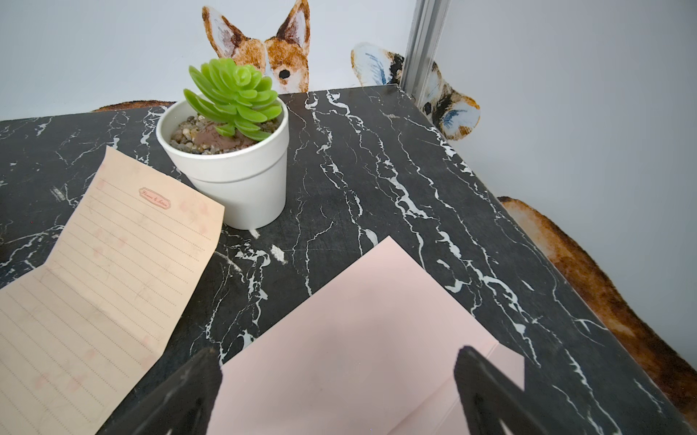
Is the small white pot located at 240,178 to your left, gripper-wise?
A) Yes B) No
A)
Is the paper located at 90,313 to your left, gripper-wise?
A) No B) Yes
B)
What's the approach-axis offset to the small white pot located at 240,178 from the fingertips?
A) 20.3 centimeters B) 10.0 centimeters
B)
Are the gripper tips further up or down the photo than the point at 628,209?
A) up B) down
B)
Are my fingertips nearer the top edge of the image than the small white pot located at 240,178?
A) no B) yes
A)
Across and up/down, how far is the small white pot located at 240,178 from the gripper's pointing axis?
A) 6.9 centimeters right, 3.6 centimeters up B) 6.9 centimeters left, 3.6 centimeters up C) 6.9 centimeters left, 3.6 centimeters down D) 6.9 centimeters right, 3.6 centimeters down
B)
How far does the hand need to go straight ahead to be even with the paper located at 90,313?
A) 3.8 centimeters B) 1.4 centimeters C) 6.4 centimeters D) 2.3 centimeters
C)
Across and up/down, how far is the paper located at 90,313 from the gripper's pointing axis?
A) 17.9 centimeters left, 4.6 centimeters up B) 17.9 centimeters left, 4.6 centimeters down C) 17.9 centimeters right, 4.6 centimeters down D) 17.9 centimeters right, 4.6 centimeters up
B)
